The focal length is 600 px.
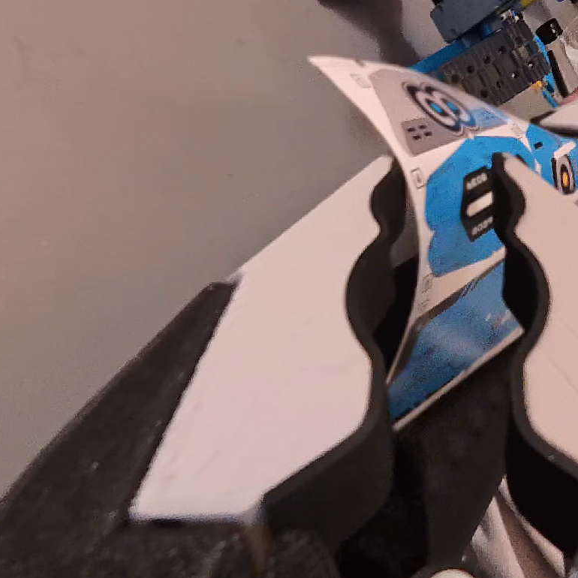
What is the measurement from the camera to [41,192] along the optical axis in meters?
0.191

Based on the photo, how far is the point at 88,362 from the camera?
7.23 inches

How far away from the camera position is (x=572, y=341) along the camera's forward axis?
0.252ft

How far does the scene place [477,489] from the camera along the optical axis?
231 mm

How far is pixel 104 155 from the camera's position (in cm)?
20.8

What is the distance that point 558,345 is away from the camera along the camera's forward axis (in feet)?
0.252

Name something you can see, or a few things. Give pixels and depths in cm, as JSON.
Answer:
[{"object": "sheet", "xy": [459, 221], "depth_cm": 14.1}]
